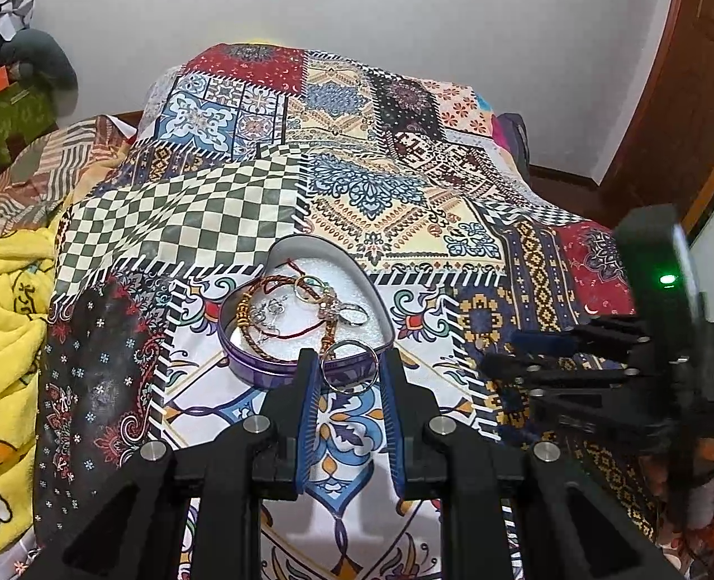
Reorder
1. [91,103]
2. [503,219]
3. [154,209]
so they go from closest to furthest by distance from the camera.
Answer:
[154,209]
[503,219]
[91,103]

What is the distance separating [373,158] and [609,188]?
206.6cm

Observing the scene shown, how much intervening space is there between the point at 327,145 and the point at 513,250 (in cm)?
34.7

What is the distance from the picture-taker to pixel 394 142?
569 mm

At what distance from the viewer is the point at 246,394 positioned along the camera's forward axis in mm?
185

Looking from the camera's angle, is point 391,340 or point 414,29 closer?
point 391,340

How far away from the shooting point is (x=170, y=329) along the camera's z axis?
0.200m

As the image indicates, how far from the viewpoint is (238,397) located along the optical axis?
0.596ft

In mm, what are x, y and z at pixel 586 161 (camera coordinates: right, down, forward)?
(1494, -810, 1741)

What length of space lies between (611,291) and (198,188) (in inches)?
15.83

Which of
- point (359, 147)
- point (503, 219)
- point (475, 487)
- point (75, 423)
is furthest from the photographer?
point (359, 147)

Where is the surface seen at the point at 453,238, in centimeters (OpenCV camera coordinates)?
(8.3, -4.4, 28.5)

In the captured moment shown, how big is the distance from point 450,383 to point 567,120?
1.984m

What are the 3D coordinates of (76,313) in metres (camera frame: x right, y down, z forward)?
(-0.223, 0.022, 0.206)

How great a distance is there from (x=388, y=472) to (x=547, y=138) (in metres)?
2.020

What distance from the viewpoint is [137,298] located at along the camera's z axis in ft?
0.670

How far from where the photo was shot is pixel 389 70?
4.101 feet

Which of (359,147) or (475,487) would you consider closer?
(475,487)

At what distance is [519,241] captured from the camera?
0.296 meters

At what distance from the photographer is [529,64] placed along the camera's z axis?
124.0cm

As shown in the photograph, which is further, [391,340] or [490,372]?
[490,372]

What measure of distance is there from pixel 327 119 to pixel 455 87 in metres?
0.386

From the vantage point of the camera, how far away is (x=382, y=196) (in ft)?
0.965
